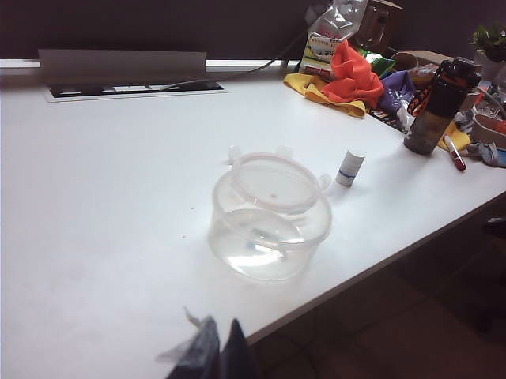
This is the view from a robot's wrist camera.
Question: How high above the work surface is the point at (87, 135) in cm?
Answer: 0.0 cm

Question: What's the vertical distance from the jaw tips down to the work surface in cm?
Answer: 25.8 cm

